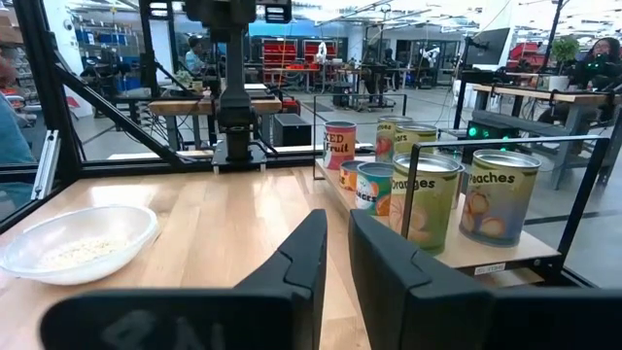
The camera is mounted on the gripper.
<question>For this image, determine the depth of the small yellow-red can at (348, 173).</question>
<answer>20.1 inches</answer>
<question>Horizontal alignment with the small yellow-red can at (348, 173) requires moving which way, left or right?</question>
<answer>Right</answer>
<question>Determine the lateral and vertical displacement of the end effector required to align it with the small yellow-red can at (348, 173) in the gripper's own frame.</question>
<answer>1.9 inches to the right, then 4.7 inches down</answer>
